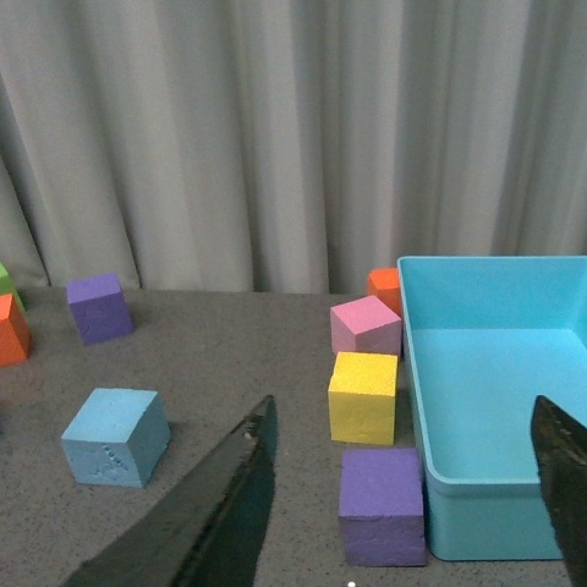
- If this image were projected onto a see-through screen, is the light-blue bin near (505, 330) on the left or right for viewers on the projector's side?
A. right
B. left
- A.
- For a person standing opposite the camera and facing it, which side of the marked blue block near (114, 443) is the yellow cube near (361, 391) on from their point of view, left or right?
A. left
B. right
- A.
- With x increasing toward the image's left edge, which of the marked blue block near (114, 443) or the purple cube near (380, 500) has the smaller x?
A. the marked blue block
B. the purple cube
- B.
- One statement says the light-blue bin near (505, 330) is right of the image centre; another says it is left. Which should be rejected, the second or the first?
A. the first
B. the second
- B.
